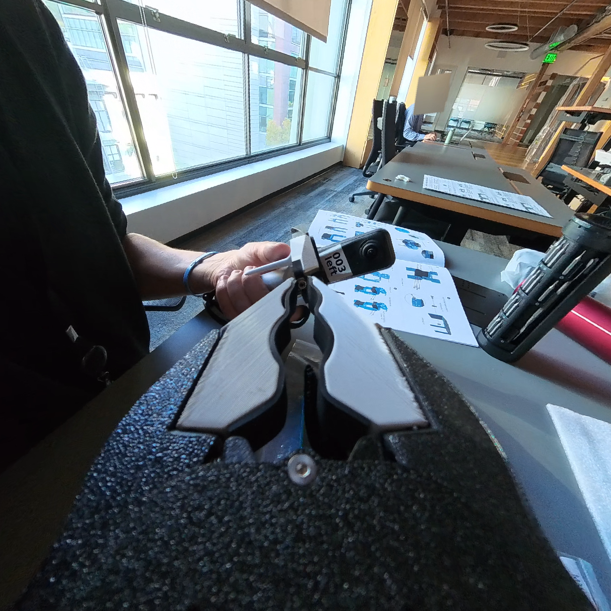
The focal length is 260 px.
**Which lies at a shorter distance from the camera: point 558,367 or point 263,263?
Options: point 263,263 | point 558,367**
point 263,263

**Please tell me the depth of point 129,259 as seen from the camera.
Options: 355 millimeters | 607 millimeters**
355 millimeters

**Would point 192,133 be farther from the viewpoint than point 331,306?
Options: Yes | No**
Yes

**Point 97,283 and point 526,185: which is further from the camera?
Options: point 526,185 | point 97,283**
point 526,185

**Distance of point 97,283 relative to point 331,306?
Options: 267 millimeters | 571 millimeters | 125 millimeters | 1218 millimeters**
267 millimeters

